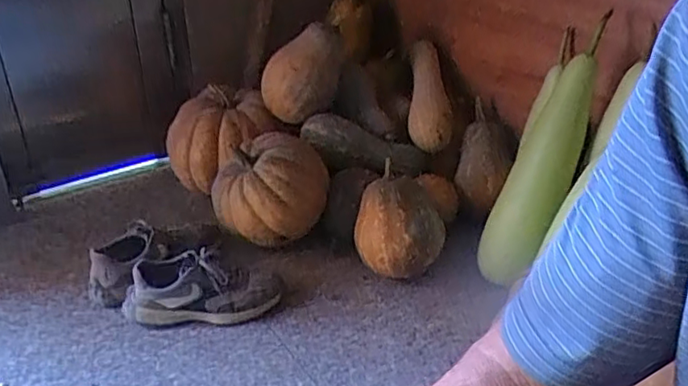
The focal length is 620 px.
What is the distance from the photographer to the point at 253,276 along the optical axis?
106.7 cm

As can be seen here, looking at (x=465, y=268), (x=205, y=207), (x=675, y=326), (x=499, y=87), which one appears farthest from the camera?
(x=205, y=207)

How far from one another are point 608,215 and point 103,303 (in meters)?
0.989

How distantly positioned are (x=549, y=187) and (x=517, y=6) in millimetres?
448

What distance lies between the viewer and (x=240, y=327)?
1.044m

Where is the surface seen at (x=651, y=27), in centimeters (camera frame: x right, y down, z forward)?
(47.1, -25.4, 95.4)

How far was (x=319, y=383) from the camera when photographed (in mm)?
940

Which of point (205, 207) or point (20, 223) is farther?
point (205, 207)

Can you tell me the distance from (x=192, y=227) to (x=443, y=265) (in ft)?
1.568

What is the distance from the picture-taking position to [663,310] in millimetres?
279

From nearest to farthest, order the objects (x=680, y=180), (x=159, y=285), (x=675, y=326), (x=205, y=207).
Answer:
(x=680, y=180) → (x=675, y=326) → (x=159, y=285) → (x=205, y=207)

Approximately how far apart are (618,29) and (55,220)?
45.03 inches

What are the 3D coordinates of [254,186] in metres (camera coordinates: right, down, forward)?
(-0.160, -0.012, 1.106)

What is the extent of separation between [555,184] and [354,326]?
40.9 cm

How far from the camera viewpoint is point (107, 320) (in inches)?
41.92

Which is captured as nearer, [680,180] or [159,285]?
[680,180]

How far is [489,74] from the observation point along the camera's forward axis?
128.7cm

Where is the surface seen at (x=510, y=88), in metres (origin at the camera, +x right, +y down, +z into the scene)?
(0.322, -0.204, 1.204)

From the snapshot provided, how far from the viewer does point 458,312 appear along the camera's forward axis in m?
1.072

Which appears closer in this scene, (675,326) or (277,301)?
(675,326)

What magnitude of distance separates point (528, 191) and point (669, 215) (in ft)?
2.534

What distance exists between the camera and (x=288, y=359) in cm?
98.4

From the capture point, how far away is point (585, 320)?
299 mm
